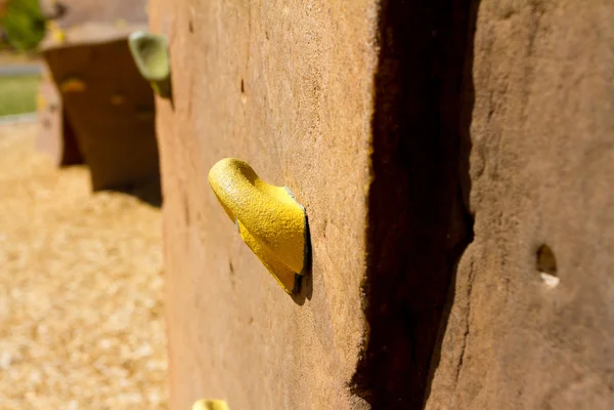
depth of the blurred yellow hold at column 264, row 219
[A] 139.6 cm
[B] 80.0 cm
B
depth of the small hole in wall at column 546, row 265
[A] 100.2 cm
[B] 63.1 cm
[C] 159.2 cm
[D] 252.9 cm
B
depth of the point at column 489, row 63
[A] 91.6 cm
[B] 64.8 cm
B
depth of the point at column 535, row 278
[A] 63.8 cm
[B] 29.5 cm
[C] 137.9 cm
A
depth of the point at column 540, row 200
[A] 89.2 cm
[B] 30.6 cm
[C] 62.4 cm
[D] 43.7 cm
C
depth of the point at column 322, row 176
[A] 77.0 cm
[B] 36.3 cm
A
how far is the small hole in wall at column 546, row 265 from the blurred yellow hold at column 264, row 219 in real life
[A] 24.7 cm
[B] 11.9 cm
[C] 5.7 cm
A
